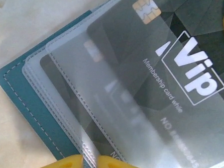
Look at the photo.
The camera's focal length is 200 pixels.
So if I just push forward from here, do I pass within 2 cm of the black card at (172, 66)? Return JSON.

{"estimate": false}

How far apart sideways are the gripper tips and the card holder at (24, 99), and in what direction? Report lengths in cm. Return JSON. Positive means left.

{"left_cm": 3.1}

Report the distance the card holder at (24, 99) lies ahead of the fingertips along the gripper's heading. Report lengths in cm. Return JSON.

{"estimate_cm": 1.2}

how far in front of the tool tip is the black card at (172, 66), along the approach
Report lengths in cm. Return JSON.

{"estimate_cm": 1.4}

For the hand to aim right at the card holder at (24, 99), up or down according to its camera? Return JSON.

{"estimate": "up"}

